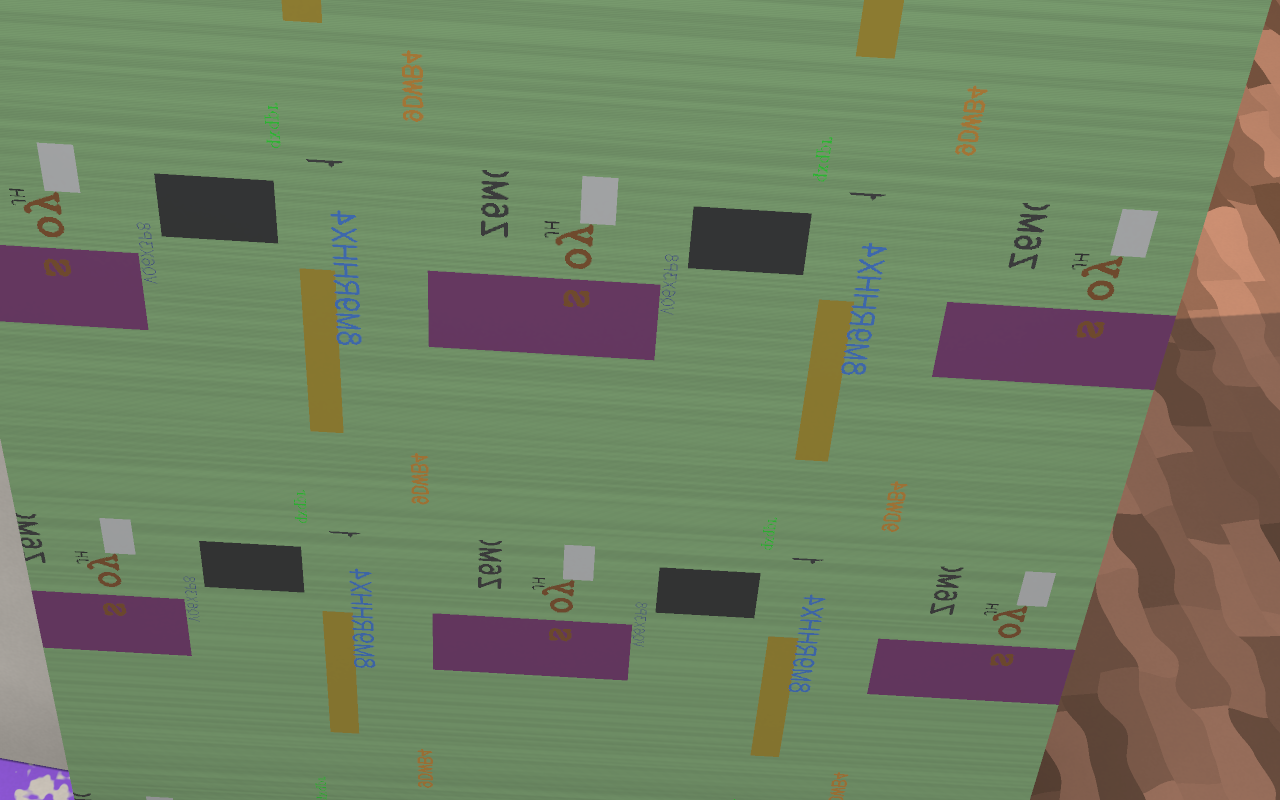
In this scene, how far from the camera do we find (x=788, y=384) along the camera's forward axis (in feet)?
1.218

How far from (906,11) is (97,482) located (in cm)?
17.2

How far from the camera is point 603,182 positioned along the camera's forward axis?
1.123 ft

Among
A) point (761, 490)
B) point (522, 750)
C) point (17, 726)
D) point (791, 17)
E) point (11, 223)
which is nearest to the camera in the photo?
point (791, 17)

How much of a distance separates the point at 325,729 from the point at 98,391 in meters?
0.098

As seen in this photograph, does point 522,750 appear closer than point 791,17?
No

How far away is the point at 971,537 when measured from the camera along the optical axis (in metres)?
0.396

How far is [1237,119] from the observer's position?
0.700 meters

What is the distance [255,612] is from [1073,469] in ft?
0.514

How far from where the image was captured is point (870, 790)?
1.476ft

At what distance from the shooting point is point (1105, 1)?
317 mm

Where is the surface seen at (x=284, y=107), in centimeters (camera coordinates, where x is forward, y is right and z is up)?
(33.4, -5.5, 4.5)

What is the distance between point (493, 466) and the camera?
0.387 m

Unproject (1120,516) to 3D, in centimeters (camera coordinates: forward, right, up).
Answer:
(56.7, 12.6, -3.1)

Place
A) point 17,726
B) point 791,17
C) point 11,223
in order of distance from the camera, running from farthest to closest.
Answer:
point 17,726, point 11,223, point 791,17

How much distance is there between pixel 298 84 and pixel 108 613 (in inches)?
5.28

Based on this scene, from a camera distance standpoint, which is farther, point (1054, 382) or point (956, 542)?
point (956, 542)

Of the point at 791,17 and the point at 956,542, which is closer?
the point at 791,17

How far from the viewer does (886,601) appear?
0.409m

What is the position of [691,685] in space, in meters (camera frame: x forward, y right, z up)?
(0.428, 0.010, -0.056)

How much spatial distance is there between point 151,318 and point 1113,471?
16.9 centimetres

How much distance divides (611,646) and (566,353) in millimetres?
77

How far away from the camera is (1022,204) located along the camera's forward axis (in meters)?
0.343
